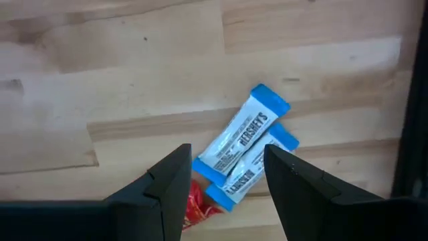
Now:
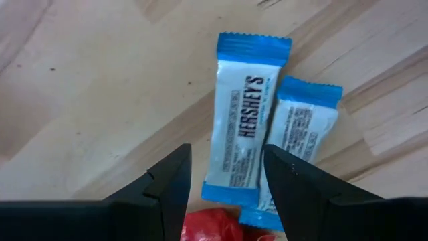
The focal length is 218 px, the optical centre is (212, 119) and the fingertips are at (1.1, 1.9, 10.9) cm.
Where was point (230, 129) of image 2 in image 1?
[235, 134]
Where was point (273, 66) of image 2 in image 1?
[275, 114]
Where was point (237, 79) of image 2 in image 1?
[254, 110]
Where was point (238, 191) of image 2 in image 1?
[216, 173]
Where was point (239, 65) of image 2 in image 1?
[259, 104]
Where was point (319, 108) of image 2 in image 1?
[284, 147]
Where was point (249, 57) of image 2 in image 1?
[266, 103]
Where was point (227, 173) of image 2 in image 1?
[217, 158]
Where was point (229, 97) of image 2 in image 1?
[245, 118]
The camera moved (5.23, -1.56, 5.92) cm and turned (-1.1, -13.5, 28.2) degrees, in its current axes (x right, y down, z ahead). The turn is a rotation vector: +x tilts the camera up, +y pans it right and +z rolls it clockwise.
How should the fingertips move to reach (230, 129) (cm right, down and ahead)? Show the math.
Match in image 1: (235, 134)
Lens distortion: small
Corrected for the turn = (235, 134) rotated by (1.1, 13.5, -28.2) degrees = (291, 104)
Shift in x = 291 - 230 = 61 px
Pixels from centre = 291 - 212 = 79 px
Depth = (focal length × move right - pixels from centre × move ahead) / shift = (218 × 5.23 - 79 × 5.92) / 61 = (1140.14 - 467.68) / 61 = 672.46 / 61 = 11.0 cm
Right of the camera = (x - centre x) × depth / focal length = (230 - 212) × 11.0 / 218 = 0.9 cm
Down from the camera = (y - centre y) × depth / focal length = (129 - 119) × 11.0 / 218 = 0.5 cm
From the fingertips = (right, down, depth) - fingertips = (0.9, 0.5, 11.0) - (1.1, 1.9, 10.9) = (-0.2, -1.4, 0.1) cm
Between the fingers? maybe
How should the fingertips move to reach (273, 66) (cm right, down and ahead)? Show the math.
Match in image 1: (275, 114)
Lens distortion: small
Corrected for the turn = (275, 114) rotated by (1.1, 13.5, -28.2) degrees = (321, 64)
Shift in x = 321 - 273 = 48 px
Pixels from centre = 321 - 212 = 109 px
Depth = (focal length × move right - pixels from centre × move ahead) / shift = (218 × 5.23 - 109 × 5.92) / 48 = (1140.14 - 645.28) / 48 = 494.86 / 48 = 10.3 cm
Right of the camera = (x - centre x) × depth / focal length = (273 - 212) × 10.3 / 218 = 2.9 cm
Down from the camera = (y - centre y) × depth / focal length = (66 - 119) × 10.3 / 218 = -2.5 cm
From the fingertips = (right, down, depth) - fingertips = (2.9, -2.5, 10.3) - (1.1, 1.9, 10.9) = (1.8, -4.4, -0.6) cm
Between the fingers? no
